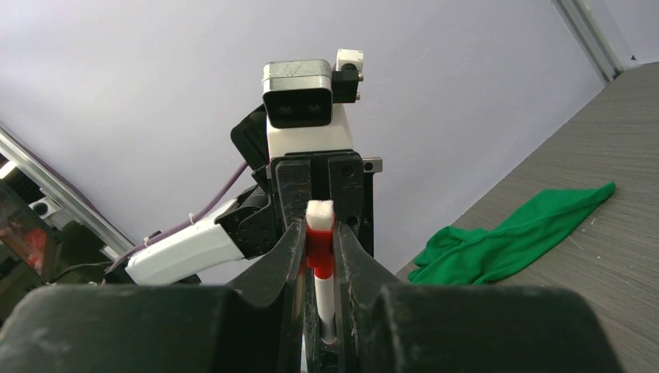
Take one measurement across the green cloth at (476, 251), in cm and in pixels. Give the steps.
Actual size ≈ 27.5 cm
Opposite edges: (408, 277), (596, 207)
Size in the image = √((596 − 408)² + (277 − 207)²) = 201 px
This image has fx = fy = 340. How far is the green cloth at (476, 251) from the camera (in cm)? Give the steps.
Depth = focal length × actual size ÷ size in the image = 340 × 27.5 ÷ 201 = 46.5 cm
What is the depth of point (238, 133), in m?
0.290
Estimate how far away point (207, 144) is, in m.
0.666
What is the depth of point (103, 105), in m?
0.627
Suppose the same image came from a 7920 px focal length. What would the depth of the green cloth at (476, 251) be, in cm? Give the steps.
Depth = focal length × actual size ÷ size in the image = 7920 × 27.5 ÷ 201 = 1083.6 cm
